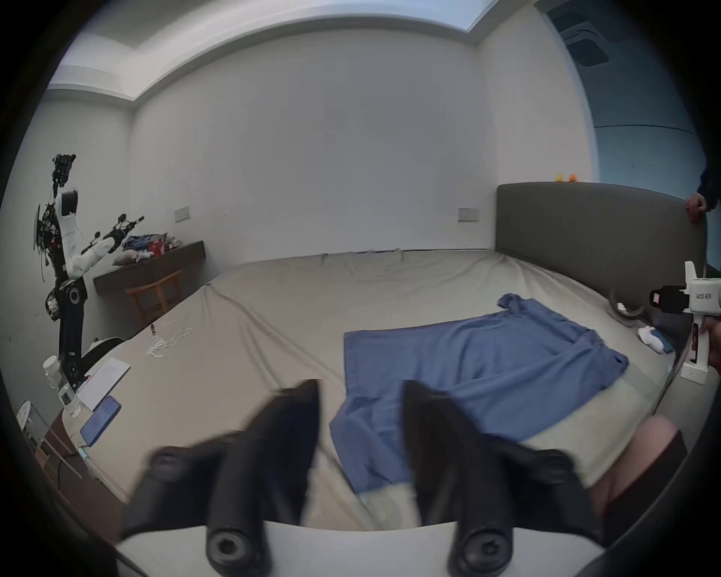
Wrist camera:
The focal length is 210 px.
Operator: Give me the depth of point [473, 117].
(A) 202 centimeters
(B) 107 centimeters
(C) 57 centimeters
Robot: B
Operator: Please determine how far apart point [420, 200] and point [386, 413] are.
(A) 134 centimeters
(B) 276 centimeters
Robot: A
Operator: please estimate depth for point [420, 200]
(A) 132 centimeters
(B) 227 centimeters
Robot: A
